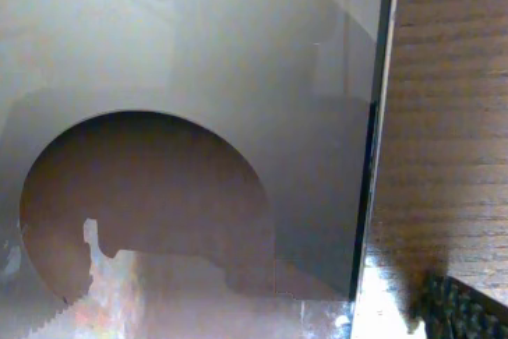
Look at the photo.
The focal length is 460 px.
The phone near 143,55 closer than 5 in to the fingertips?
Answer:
Yes.
